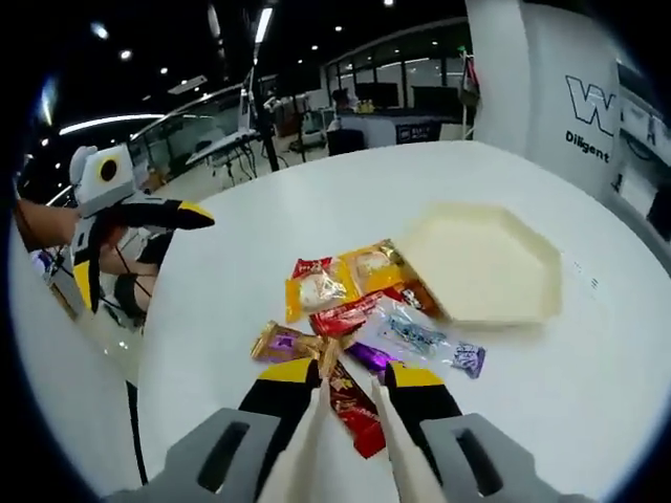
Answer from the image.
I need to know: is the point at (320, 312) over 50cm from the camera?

No

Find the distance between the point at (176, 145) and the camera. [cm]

Approximately 342.8cm

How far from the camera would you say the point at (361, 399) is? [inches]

Approximately 5.3in

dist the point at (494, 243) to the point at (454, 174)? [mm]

Approximately 286mm

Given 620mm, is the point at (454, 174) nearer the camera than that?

Yes

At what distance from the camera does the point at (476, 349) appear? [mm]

Approximately 153mm

